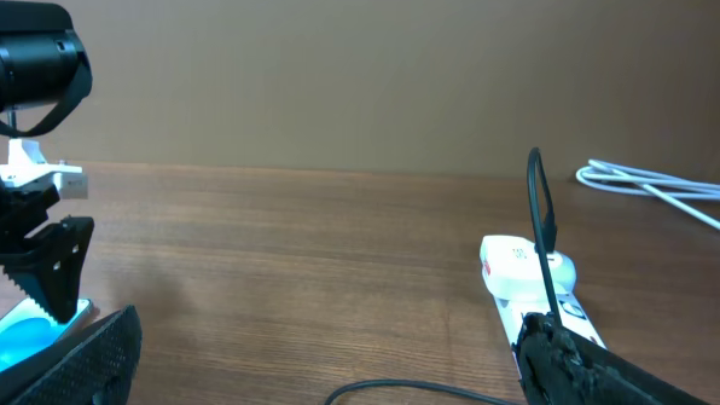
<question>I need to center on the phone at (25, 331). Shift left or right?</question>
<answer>That's left.</answer>
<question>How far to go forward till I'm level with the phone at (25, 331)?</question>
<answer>Around 16.7 cm to go.</answer>
